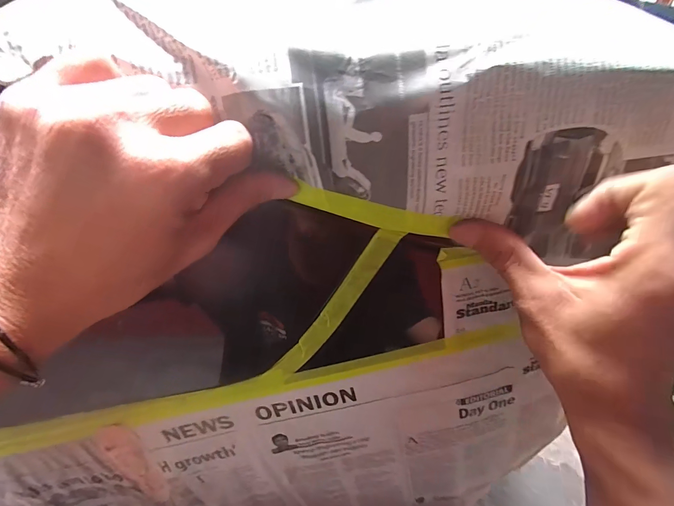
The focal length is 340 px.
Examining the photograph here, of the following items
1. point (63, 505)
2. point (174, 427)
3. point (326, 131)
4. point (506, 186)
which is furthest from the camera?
point (63, 505)

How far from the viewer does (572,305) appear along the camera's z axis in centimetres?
18.6

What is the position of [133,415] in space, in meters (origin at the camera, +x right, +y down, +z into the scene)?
(-0.179, 0.143, 0.296)

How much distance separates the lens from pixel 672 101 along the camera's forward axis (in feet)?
0.630

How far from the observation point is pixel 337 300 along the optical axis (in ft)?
0.839

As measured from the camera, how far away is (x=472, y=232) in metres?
0.220

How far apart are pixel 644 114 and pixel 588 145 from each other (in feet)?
0.109

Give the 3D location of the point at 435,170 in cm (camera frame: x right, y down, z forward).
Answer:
(5.8, -4.8, 19.7)

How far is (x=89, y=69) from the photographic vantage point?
152 millimetres

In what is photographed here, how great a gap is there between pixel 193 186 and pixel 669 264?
21.8 centimetres

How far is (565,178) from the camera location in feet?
0.671

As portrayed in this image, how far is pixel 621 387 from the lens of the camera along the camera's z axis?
17.6cm

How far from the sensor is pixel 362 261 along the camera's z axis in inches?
9.64

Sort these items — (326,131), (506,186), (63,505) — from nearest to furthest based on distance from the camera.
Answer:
(326,131)
(506,186)
(63,505)

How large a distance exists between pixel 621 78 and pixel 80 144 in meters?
0.262

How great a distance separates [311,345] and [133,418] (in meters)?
0.177

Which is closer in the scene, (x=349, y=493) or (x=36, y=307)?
(x=36, y=307)

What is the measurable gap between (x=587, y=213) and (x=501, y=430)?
0.258 meters

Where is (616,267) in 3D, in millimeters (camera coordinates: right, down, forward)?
(142, 8, 171)

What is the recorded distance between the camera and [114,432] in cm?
29.9

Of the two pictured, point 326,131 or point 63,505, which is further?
point 63,505

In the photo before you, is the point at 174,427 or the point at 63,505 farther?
the point at 63,505

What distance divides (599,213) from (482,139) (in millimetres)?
76
